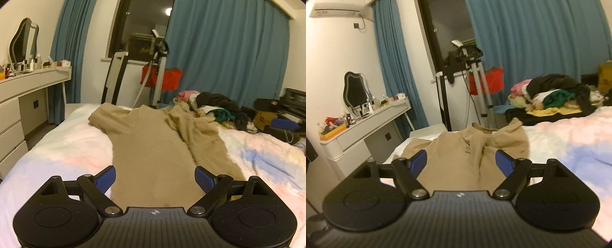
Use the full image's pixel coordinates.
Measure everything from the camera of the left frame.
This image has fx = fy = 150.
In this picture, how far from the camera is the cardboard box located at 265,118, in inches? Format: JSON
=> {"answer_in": 53.5}
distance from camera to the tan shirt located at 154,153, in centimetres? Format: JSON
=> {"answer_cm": 36.0}
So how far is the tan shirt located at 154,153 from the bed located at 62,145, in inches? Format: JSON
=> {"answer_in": 9.2}
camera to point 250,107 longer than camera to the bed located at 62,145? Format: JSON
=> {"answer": true}
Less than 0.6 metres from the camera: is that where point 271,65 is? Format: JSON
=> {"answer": false}
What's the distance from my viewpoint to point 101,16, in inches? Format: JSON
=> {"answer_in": 51.2}
